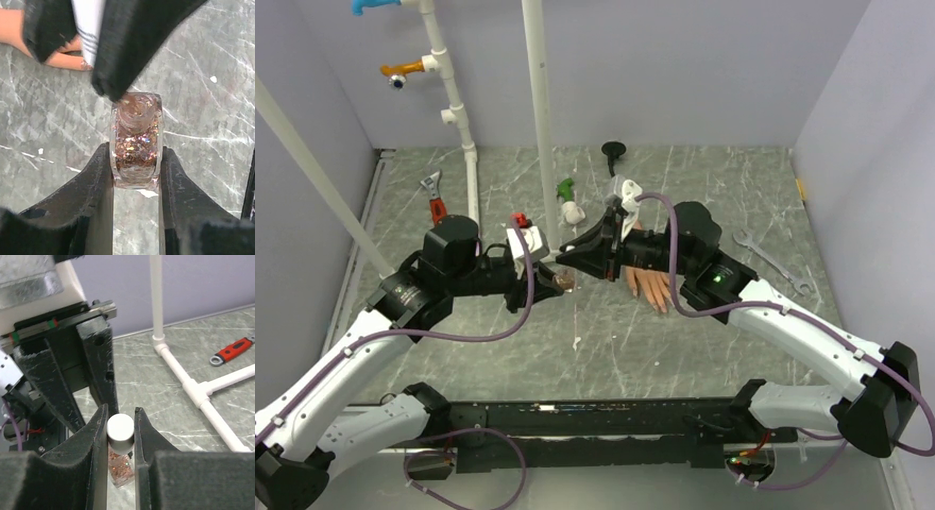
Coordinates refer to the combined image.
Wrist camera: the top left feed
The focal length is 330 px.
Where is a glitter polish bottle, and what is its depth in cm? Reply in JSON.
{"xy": [135, 135], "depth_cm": 12.4}
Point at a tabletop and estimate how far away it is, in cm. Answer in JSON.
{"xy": [214, 45], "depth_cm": 47.2}
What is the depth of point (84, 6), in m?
0.07
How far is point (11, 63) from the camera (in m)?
0.44
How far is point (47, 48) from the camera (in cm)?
8.5
